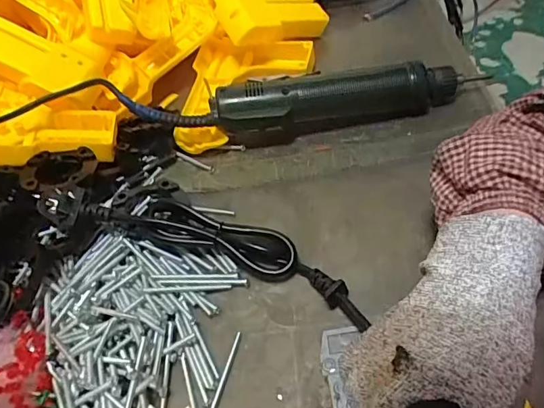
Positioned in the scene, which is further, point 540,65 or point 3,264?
point 540,65

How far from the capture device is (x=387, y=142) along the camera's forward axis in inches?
16.05

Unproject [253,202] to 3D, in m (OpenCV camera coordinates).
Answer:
(-0.015, -0.001, 0.393)

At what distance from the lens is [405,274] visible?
32.8cm

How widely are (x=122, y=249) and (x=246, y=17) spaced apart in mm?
259

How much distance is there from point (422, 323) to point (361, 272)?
0.127 metres

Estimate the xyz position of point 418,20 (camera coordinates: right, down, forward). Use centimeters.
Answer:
(18.7, -23.4, 59.7)

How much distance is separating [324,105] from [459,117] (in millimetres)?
121

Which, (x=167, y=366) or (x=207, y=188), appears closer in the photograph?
(x=167, y=366)

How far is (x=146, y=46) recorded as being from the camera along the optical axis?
47.3cm

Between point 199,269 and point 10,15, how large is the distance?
37.2 centimetres

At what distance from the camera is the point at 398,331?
21.5cm

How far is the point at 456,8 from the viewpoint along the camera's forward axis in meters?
0.629

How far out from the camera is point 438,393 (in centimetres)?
18.6

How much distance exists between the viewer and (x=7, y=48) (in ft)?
1.390

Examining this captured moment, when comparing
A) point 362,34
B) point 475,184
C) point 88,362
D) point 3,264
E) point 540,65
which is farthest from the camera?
point 540,65

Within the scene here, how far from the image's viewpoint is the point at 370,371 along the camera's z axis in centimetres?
20.3

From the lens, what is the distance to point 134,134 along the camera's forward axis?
0.438 metres

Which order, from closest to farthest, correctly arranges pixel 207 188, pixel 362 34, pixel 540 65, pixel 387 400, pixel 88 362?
pixel 387 400, pixel 88 362, pixel 207 188, pixel 362 34, pixel 540 65

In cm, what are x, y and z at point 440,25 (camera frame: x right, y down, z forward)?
(23.0, -24.3, 63.5)

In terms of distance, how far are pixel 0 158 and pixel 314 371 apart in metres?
0.308

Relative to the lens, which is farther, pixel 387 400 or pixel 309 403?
pixel 309 403

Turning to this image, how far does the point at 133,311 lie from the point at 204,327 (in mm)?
49
